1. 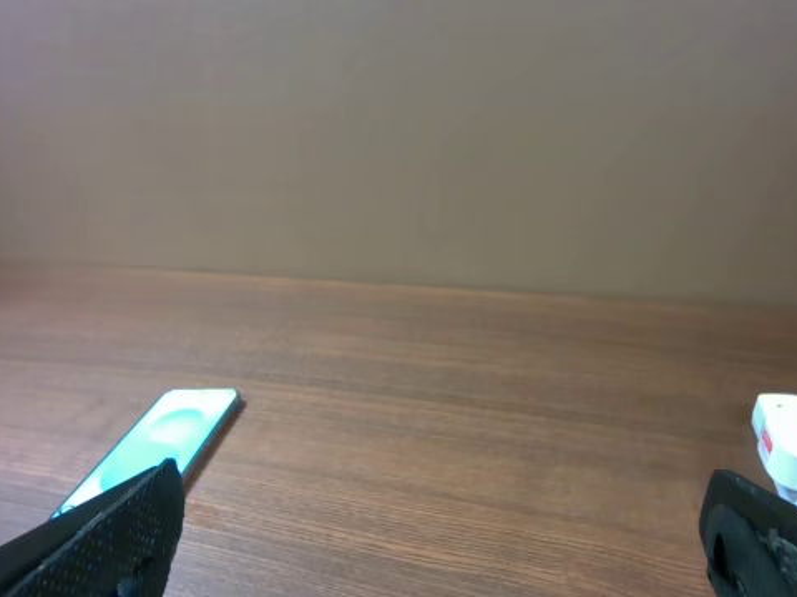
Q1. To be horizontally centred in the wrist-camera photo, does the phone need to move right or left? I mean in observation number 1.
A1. Right

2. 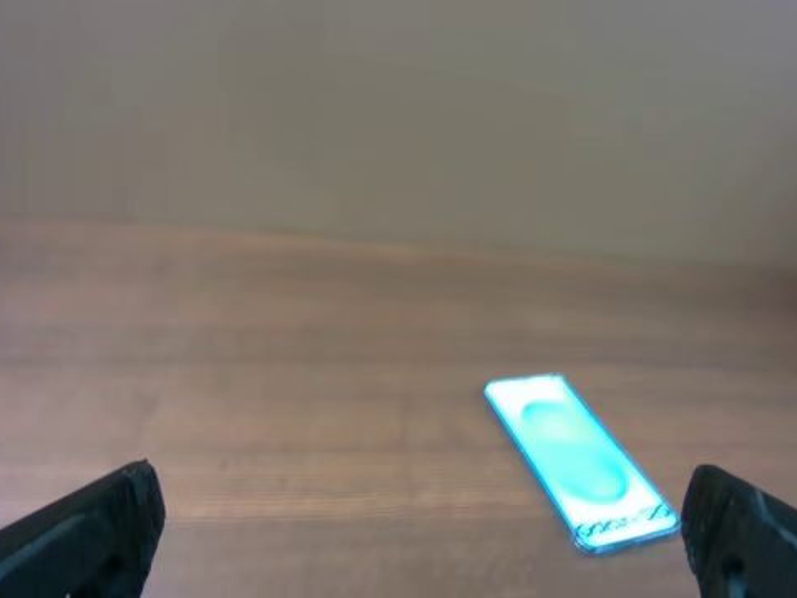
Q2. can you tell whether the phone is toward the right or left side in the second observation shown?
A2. Right

